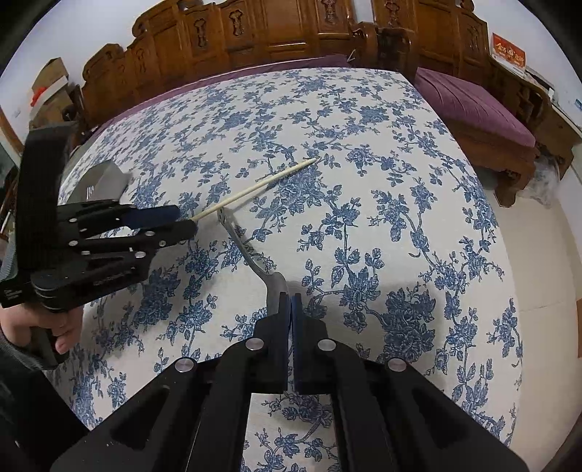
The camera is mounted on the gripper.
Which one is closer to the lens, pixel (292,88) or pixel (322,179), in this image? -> pixel (322,179)
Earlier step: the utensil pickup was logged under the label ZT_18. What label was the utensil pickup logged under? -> The utensil pickup was logged under ZT_18.
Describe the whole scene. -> A table covered with a blue and white floral cloth stands beside carved wooden benches with purplish seats. A dark spoon-like utensil and a thin pale stick lie on the table. One black gripper reaches in from the bottom, and another, held by a hand, reaches in from the left.
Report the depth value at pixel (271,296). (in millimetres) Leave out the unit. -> 171
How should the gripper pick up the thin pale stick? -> Gently, around its middle
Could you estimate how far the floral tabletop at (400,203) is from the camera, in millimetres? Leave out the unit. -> 205
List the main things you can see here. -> Table, patterned cloth, spoon, pale stick, wooden benches, grippers, hand
